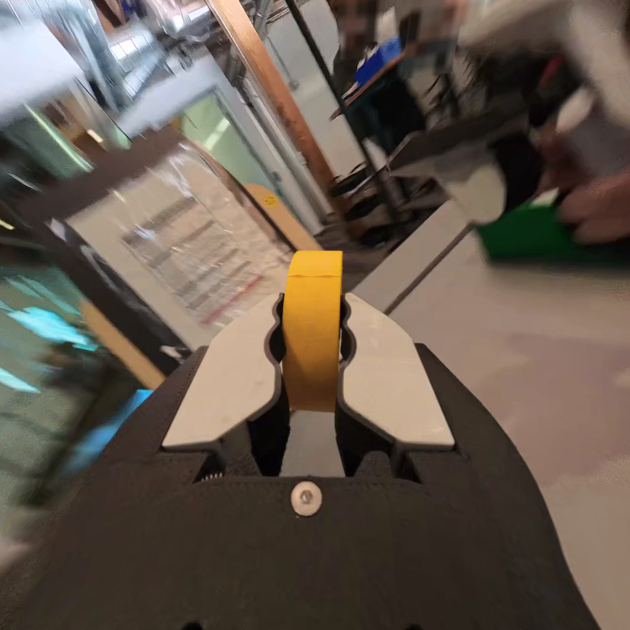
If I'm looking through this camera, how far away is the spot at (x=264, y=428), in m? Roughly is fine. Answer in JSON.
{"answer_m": 0.07}
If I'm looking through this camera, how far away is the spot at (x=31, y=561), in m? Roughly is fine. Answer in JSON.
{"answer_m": 1.87}
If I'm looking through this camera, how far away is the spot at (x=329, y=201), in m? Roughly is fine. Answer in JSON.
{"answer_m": 3.00}
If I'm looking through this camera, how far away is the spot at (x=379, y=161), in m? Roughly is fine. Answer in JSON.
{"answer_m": 3.31}
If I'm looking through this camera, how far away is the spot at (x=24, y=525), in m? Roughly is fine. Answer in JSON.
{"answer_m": 2.32}
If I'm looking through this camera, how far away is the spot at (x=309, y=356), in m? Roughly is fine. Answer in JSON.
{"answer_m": 0.11}
